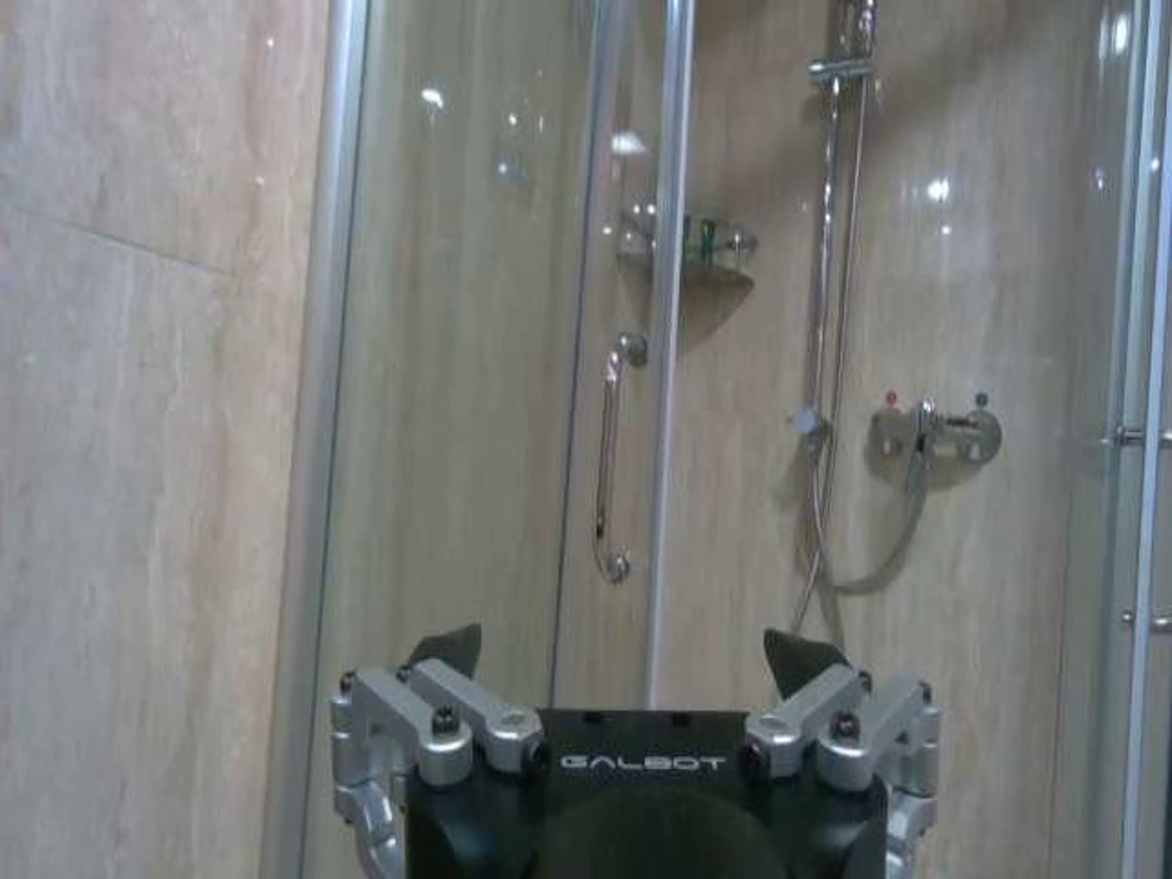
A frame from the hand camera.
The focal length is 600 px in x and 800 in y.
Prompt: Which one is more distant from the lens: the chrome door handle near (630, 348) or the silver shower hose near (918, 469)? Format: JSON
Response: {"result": "silver shower hose"}

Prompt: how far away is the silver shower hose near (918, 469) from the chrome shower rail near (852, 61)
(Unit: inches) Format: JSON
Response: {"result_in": 24.6}

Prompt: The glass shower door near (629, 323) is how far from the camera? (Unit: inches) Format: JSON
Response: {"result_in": 20.2}

